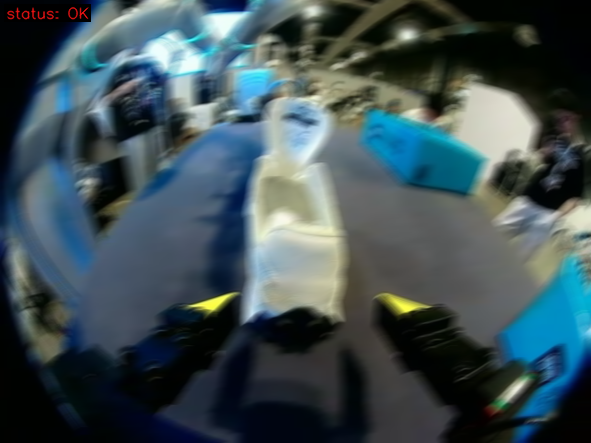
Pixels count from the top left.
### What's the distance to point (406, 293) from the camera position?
Approximately 21.1 centimetres.

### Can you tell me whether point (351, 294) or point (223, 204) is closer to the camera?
Point (351, 294).

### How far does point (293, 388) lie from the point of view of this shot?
Approximately 12.6 centimetres.

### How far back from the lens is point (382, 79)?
Approximately 511.3 centimetres.

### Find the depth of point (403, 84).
Approximately 500.1 centimetres.

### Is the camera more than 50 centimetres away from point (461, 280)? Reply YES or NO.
NO.

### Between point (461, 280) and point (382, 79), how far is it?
Approximately 770.1 centimetres.

